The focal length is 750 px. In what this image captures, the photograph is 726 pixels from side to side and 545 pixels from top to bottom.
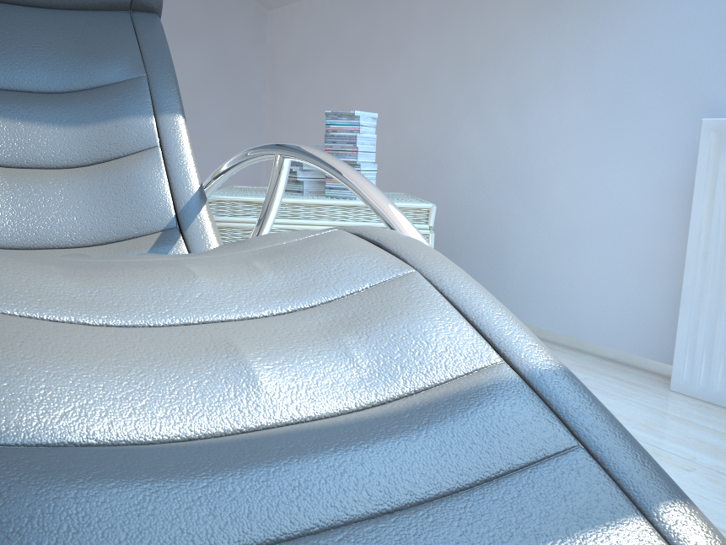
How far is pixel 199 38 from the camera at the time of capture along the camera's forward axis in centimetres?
439

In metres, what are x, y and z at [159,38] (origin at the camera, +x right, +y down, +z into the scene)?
(-0.49, -0.57, 1.82)

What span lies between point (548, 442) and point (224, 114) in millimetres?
4145

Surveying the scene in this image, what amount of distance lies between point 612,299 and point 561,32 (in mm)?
967

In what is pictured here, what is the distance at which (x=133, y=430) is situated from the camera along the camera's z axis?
1.91ft

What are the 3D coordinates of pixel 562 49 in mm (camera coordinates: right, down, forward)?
(714, -797, 2691)

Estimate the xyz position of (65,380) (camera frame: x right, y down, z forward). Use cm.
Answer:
(-24, 9, 59)

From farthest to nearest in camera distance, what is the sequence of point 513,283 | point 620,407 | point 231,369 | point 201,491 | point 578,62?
point 513,283 > point 578,62 > point 620,407 > point 231,369 > point 201,491

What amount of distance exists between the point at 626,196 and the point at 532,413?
1.97 metres

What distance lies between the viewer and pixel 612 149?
99.7 inches

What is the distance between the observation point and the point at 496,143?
2994 mm

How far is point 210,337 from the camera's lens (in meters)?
0.72

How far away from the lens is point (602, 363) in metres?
2.53

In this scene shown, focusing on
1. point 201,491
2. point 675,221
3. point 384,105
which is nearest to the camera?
point 201,491

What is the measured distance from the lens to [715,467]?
5.47 feet

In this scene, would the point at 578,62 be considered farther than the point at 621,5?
Yes

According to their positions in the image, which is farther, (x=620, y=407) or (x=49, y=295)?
(x=620, y=407)

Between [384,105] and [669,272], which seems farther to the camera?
[384,105]

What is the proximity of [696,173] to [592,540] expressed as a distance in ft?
5.92

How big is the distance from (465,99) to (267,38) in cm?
193

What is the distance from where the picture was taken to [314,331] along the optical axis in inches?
30.3

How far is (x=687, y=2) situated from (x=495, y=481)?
2.11 m

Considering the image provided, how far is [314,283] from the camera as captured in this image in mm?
863
